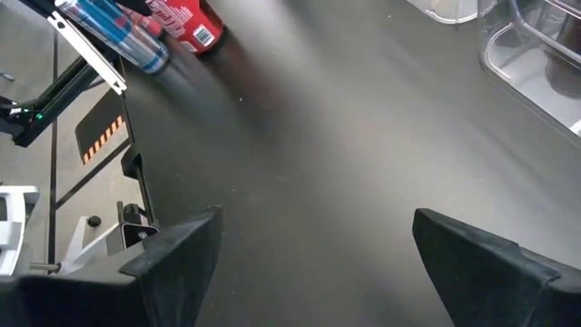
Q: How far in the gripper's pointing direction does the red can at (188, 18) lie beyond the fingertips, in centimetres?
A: Around 31.0 centimetres to go.
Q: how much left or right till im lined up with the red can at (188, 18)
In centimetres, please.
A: Should be 13.9 centimetres left.
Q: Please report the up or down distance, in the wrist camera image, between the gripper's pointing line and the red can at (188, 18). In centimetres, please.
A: Target offset 10.0 centimetres up.
